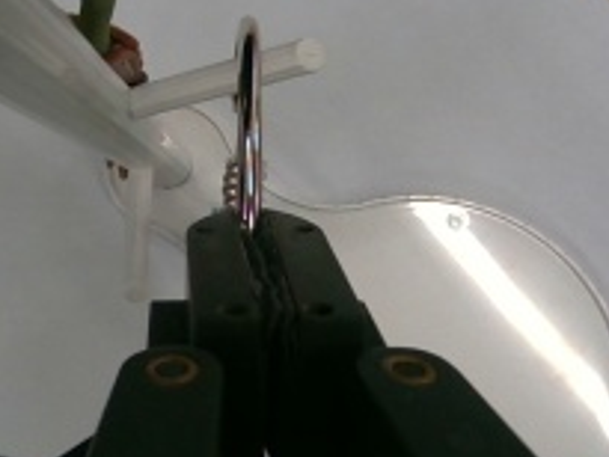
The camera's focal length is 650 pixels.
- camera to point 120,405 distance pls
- About 6.4 cm.
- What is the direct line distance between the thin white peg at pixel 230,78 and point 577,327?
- Straight line: 22.3 cm.
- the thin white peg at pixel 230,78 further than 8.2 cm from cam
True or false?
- True
